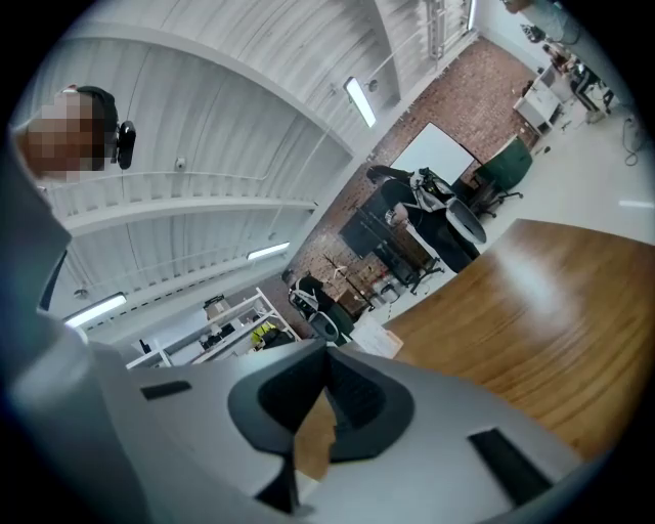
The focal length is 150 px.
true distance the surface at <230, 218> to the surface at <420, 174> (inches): 105.7
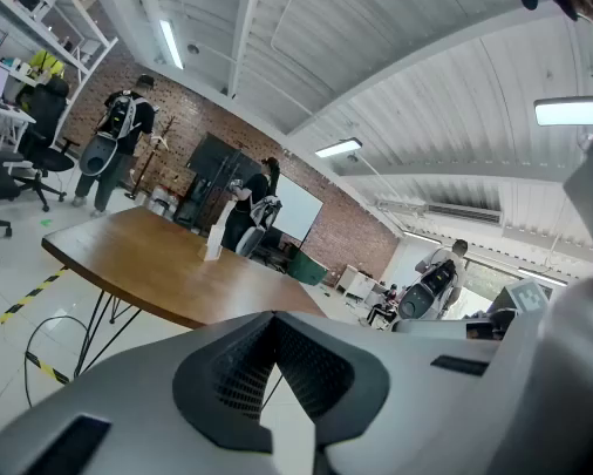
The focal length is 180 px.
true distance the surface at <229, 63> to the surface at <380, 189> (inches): 179.6
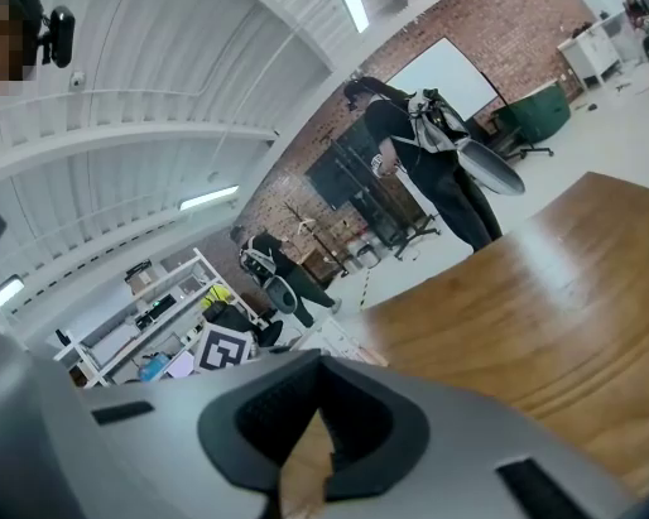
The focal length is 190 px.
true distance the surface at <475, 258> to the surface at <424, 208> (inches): 97.9
